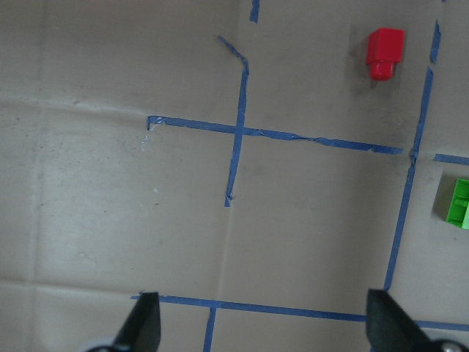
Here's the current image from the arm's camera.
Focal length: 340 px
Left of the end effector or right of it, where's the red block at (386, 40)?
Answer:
right
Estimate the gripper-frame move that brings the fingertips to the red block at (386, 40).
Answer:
0.166 m to the right, 0.190 m up, 0.266 m forward
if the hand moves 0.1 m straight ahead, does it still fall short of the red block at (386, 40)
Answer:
yes
